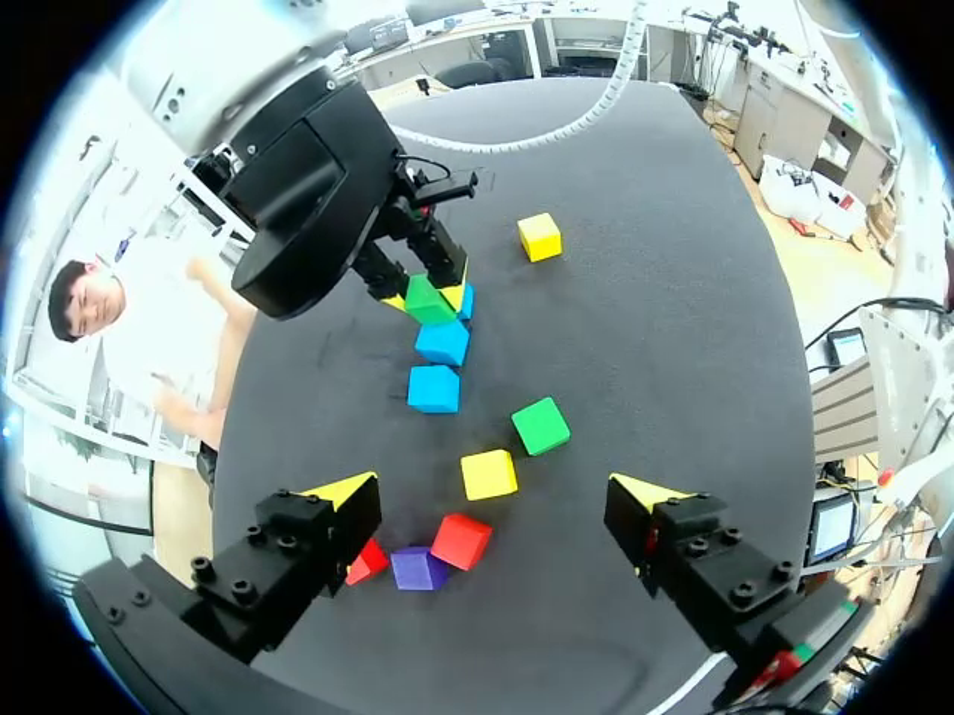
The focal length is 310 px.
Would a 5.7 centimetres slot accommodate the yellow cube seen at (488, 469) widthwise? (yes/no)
yes
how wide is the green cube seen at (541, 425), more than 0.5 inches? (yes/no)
yes
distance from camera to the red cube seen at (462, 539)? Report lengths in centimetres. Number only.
18.4
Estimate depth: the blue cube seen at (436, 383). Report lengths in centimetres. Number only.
22.9
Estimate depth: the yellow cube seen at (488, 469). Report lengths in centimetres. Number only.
19.8
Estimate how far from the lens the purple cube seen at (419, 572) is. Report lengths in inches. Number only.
7.1
